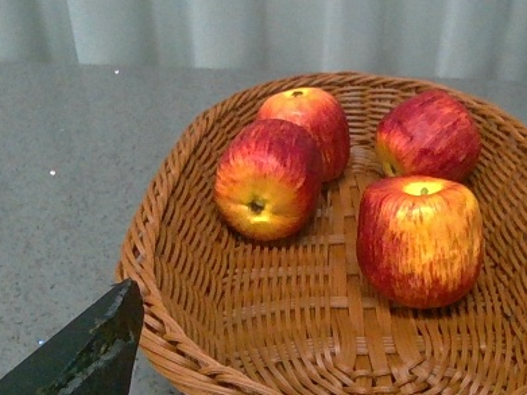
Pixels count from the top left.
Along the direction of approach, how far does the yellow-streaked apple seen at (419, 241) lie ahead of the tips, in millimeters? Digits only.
132
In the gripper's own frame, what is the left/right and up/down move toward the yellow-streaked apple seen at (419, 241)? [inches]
1.7 to the right, then 3.5 down
